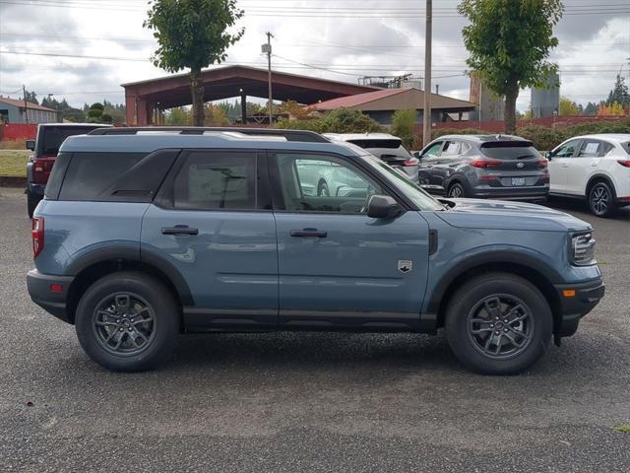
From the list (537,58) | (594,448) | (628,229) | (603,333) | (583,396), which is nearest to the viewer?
(594,448)

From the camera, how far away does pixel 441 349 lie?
607cm

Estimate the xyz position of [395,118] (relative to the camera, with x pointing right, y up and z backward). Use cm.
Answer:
(454, 666, -4034)

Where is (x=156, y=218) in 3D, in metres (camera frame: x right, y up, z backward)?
(-1.19, 0.14, -5.34)

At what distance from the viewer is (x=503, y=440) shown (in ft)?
13.8

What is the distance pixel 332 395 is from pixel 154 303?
4.93 ft

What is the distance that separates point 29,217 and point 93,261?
35.0 ft

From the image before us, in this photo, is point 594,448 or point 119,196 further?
point 119,196

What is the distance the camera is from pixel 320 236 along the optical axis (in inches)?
206

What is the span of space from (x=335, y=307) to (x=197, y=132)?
1797 mm

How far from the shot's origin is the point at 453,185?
14.5m

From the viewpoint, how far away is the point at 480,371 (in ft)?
17.4

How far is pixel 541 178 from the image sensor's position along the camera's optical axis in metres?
14.0

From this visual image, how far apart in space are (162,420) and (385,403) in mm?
1475

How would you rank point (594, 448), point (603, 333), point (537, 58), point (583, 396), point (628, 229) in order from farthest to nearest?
point (537, 58), point (628, 229), point (603, 333), point (583, 396), point (594, 448)

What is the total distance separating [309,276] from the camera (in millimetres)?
5258

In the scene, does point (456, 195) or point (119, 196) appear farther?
point (456, 195)

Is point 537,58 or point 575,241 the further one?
point 537,58

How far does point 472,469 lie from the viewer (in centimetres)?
387

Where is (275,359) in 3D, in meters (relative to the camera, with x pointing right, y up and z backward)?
(-0.33, -1.00, -5.82)

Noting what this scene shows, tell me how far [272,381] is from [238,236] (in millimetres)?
1106

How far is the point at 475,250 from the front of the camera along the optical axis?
17.0 feet

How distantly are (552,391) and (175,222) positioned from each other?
2.98 meters
